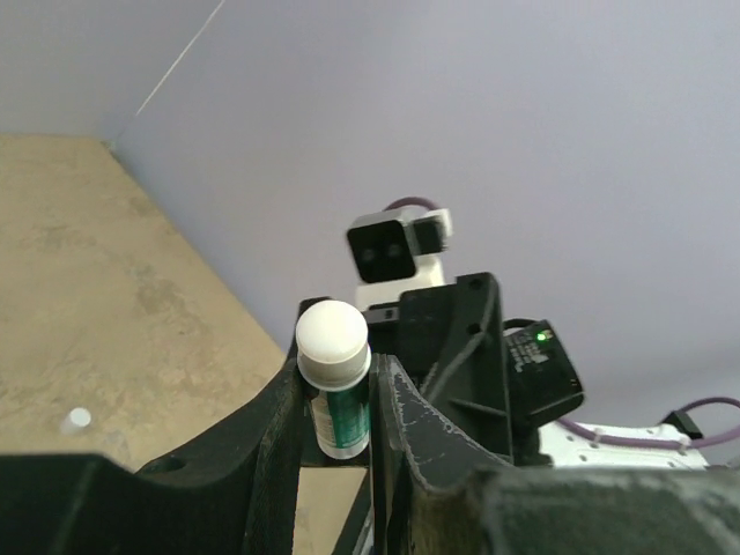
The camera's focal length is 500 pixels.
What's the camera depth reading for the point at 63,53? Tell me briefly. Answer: The point at 63,53 sits about 63.5 centimeters away.
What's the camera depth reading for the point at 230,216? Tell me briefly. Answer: The camera is 84.1 centimeters from the point at 230,216.
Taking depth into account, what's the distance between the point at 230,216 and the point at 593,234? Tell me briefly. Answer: They're about 57.2 centimeters apart.
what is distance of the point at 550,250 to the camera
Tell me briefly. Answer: About 72.2 centimeters from the camera.
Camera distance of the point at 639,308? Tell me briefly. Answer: That's 70.7 centimeters.
